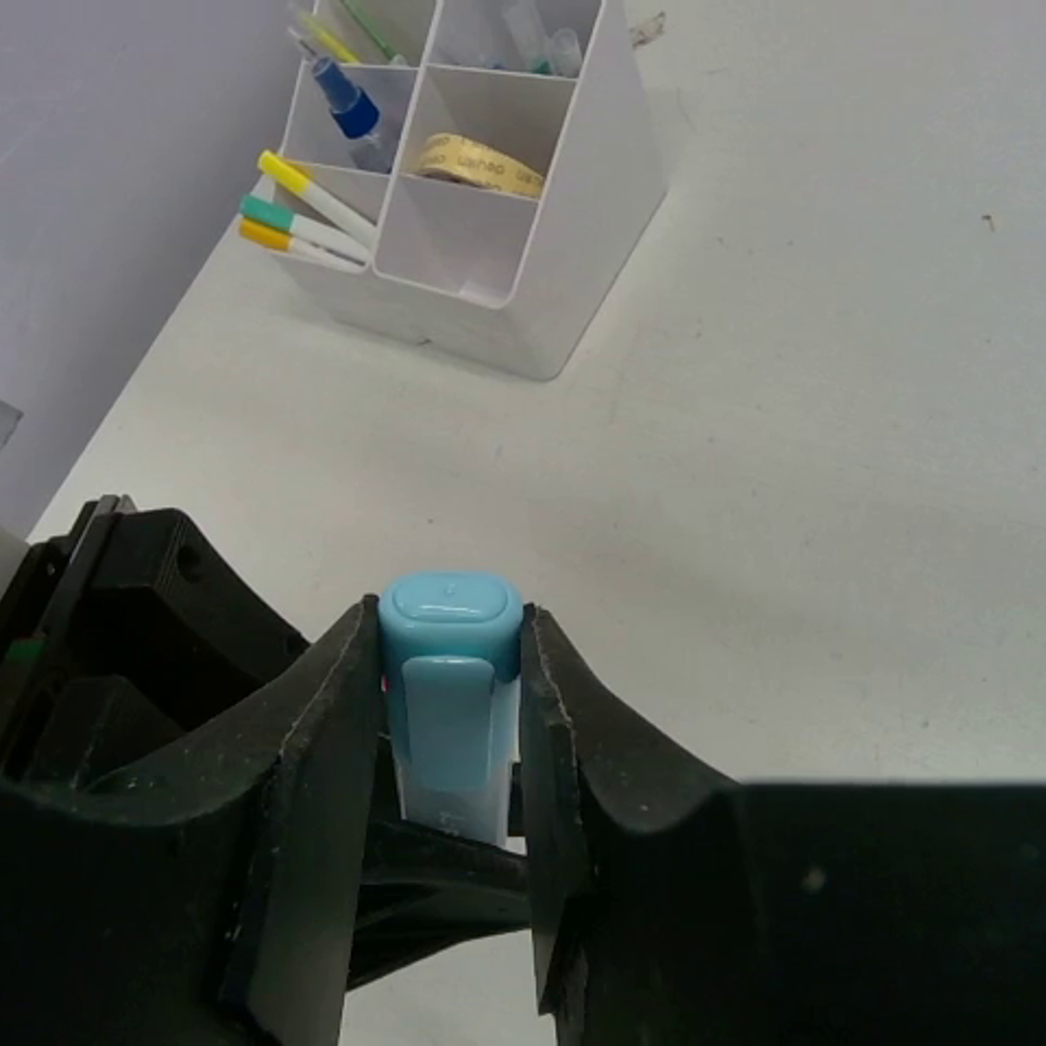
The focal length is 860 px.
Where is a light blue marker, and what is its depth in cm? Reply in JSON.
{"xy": [452, 654], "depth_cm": 13.6}
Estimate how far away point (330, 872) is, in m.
0.099
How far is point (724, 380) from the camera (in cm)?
42.2
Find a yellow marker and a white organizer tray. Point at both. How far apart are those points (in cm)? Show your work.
Yellow marker: at (293, 179), depth ≈ 48.4 cm
White organizer tray: at (491, 277), depth ≈ 48.1 cm
Offset in the image plane ≈ 12.7 cm
Depth offset = 48.4 - 48.1 = 0.3 cm
Total distance = √(offset in the image plane² + depth offset²) = √(12.7² + 0.3²) = 12.7 cm
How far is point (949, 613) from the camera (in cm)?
33.9
